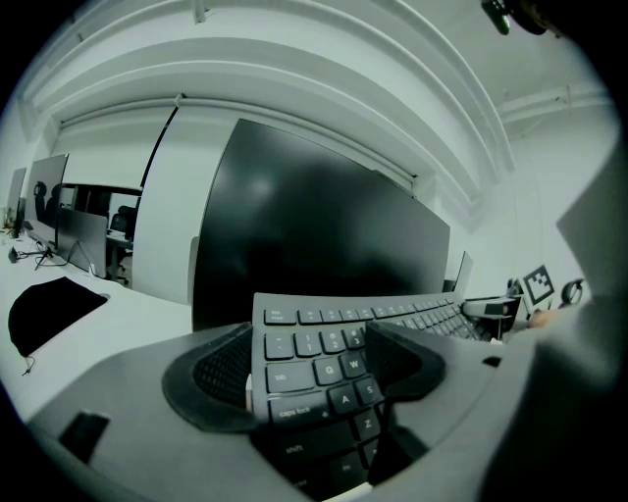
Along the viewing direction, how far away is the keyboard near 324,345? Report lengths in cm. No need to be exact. It's 9 centimetres away.
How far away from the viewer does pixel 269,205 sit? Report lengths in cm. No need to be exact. About 16 centimetres.
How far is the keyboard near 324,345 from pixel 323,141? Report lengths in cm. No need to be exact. The distance is about 102 centimetres.
